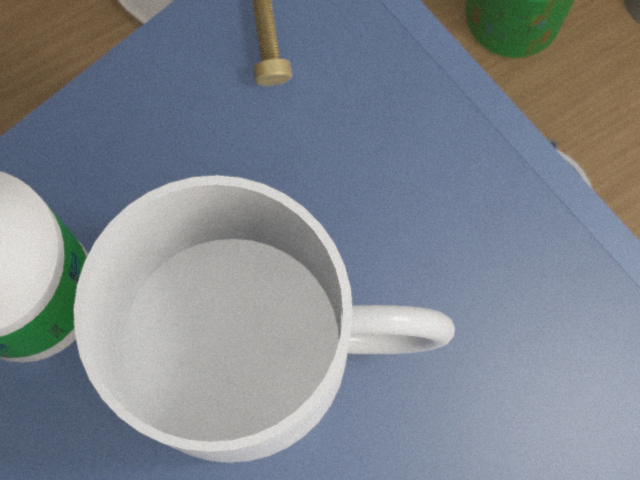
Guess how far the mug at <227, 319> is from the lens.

525 mm

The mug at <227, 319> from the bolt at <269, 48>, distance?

109 mm

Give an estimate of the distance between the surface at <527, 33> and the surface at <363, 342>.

519 mm

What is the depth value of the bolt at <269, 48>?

539 mm

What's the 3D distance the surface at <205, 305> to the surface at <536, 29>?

508 mm

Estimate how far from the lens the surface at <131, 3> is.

1019 mm

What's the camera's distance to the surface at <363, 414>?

522 mm

